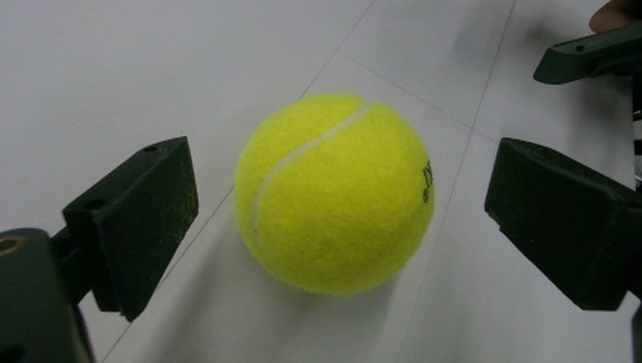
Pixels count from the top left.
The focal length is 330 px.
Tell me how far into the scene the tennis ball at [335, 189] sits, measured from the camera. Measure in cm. 8.1
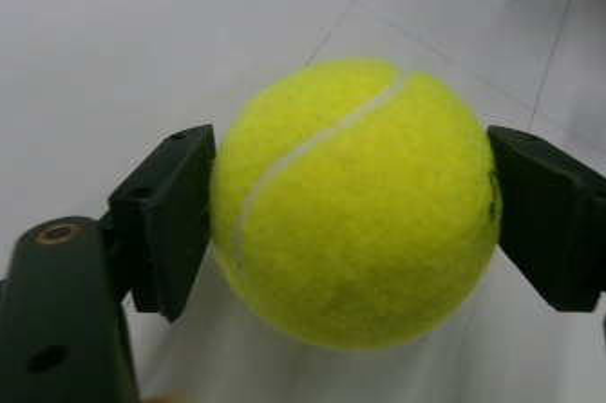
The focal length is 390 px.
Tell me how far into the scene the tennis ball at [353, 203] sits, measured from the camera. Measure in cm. 6.7
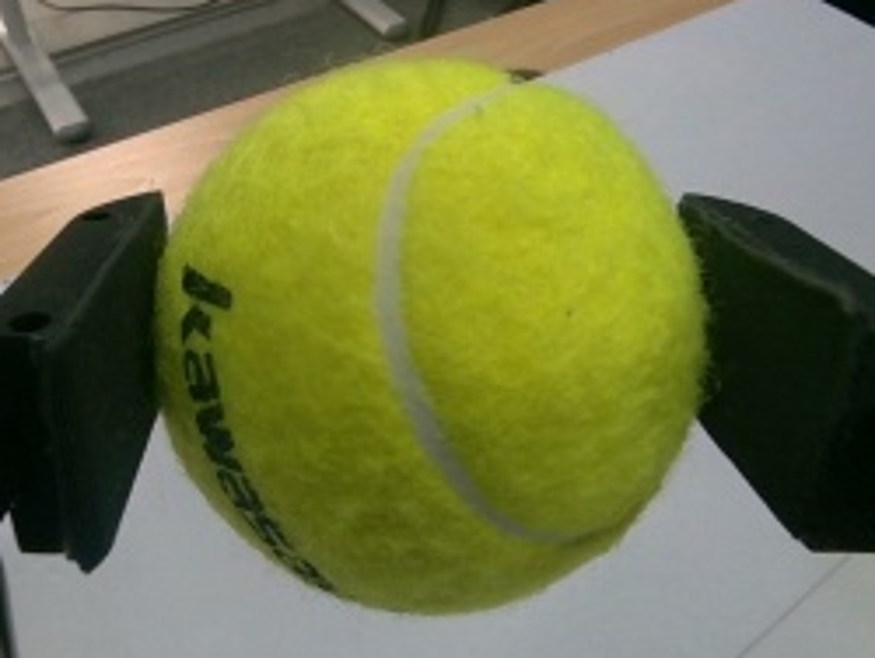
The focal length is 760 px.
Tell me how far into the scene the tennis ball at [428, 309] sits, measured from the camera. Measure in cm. 7.6
